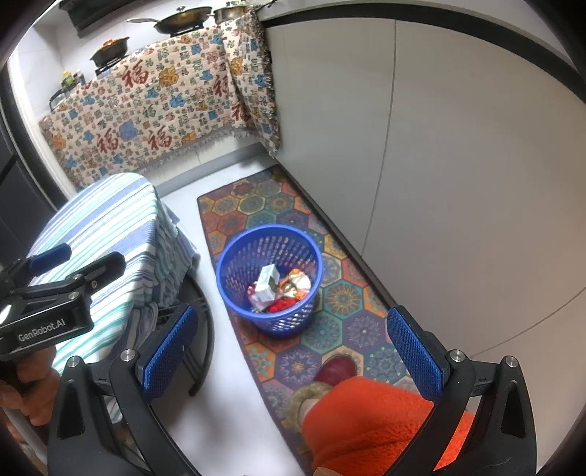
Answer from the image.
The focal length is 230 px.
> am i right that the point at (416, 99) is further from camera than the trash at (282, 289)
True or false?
false
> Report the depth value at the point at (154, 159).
36 inches
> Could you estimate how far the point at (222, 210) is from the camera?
40 inches
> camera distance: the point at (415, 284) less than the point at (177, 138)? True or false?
true
